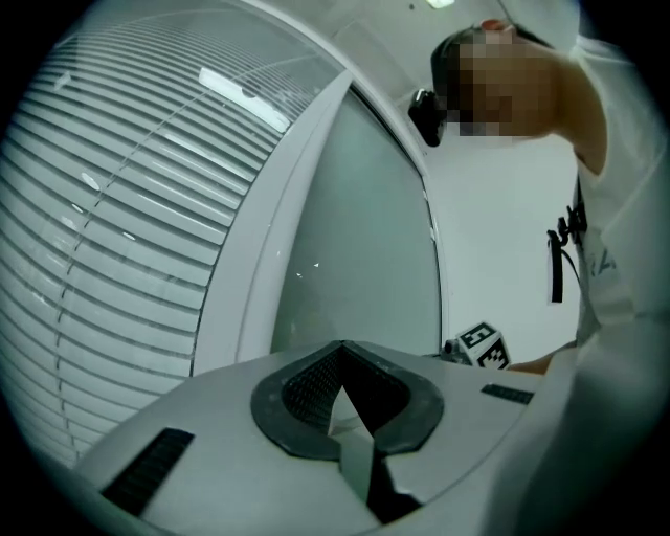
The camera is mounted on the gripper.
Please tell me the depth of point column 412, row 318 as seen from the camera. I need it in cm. 53.1 centimetres
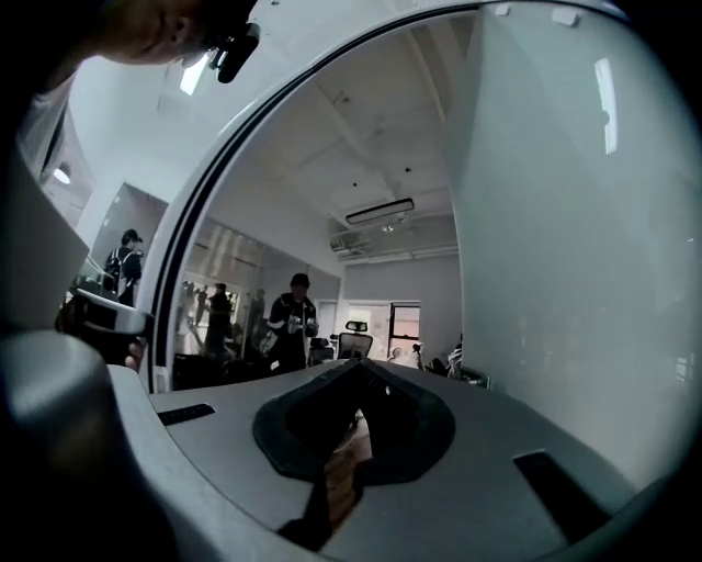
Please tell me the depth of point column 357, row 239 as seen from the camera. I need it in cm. 444.0 centimetres
